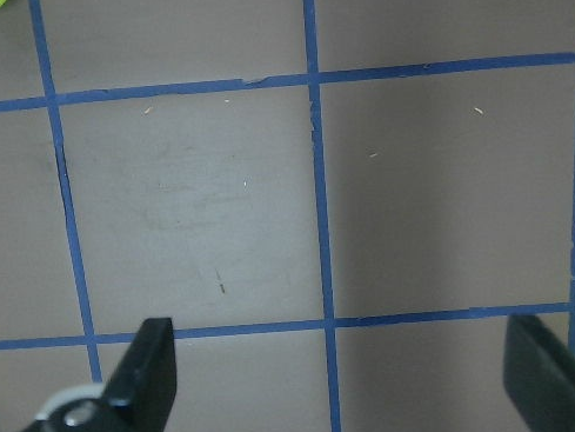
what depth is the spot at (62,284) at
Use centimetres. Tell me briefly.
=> The spot at (62,284) sits 54.7 centimetres from the camera.
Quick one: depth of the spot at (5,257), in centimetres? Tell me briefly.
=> From where the picture was taken, the spot at (5,257) is about 54.2 centimetres away.
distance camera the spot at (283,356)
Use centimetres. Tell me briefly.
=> The estimated depth of the spot at (283,356) from the camera is 55.9 centimetres.
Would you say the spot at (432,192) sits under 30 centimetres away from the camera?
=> no
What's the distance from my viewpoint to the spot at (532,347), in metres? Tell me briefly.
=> From the lens, the spot at (532,347) is about 0.127 metres away.
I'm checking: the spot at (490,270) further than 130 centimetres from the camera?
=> no
